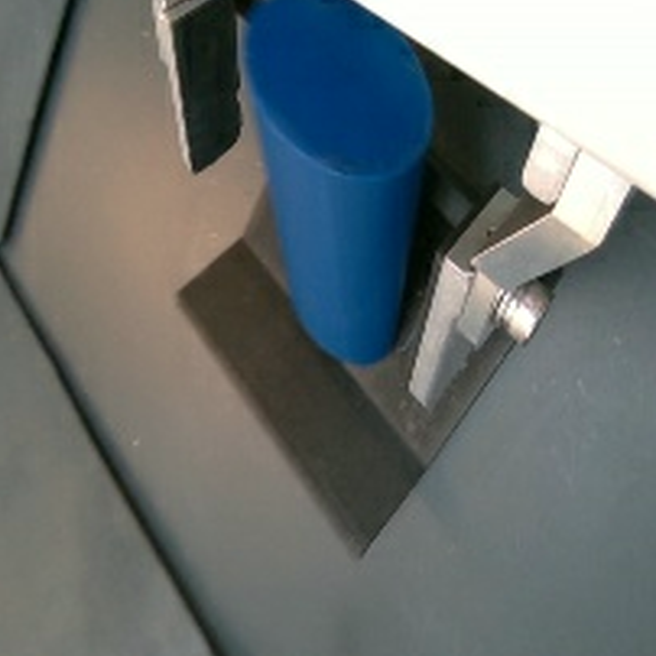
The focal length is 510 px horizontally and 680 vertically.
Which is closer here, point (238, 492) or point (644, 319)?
point (644, 319)

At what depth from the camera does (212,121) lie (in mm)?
152

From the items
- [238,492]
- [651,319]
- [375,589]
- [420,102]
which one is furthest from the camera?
[238,492]

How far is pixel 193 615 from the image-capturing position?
282 millimetres

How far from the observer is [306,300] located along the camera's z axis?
0.175 m

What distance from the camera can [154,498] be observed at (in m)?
0.300

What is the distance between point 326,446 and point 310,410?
14mm

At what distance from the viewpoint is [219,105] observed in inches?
5.93

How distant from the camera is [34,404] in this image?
317mm

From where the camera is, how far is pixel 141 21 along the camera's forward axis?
27.7cm

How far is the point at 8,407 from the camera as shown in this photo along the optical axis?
1.033ft

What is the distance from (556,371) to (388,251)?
92 millimetres

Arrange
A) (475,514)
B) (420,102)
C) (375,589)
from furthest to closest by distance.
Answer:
(375,589) > (475,514) > (420,102)

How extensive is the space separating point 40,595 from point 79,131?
21.2 centimetres

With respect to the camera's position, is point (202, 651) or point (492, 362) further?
point (202, 651)

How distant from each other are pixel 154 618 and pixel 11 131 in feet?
0.825

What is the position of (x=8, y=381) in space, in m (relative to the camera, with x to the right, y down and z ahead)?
(-0.215, 0.027, 0.321)

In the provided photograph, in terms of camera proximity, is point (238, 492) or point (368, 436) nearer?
point (368, 436)

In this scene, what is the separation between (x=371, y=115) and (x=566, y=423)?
0.127 meters

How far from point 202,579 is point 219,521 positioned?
0.032 metres

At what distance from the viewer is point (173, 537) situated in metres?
0.294

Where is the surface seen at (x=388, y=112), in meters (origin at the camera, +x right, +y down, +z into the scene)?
(0.014, -0.037, 0.118)

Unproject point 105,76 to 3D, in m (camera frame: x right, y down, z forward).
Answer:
(-0.133, -0.113, 0.293)
